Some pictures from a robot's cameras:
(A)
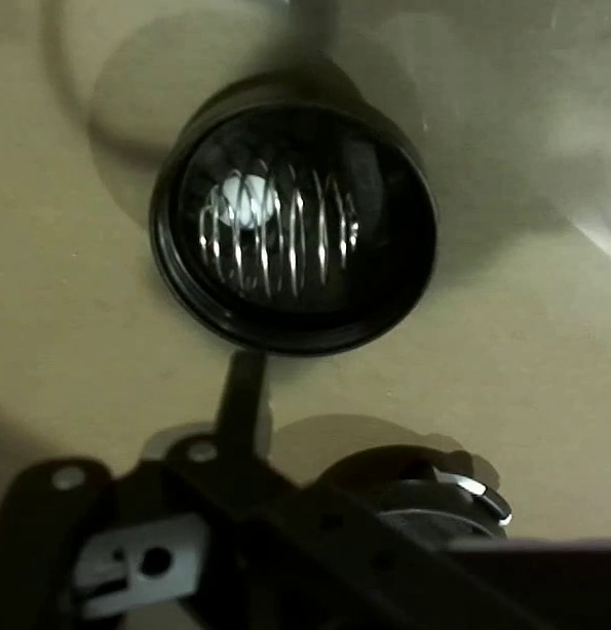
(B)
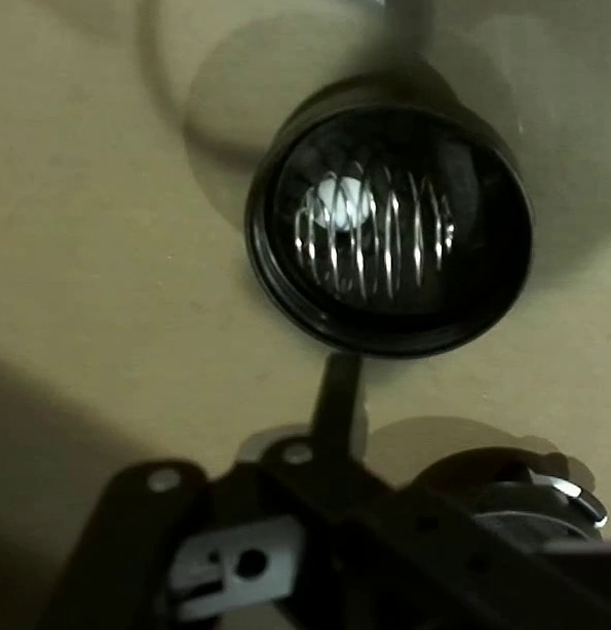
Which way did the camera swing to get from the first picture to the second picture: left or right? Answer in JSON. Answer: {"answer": "left"}
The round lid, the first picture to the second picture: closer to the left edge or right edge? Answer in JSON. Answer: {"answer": "right edge"}
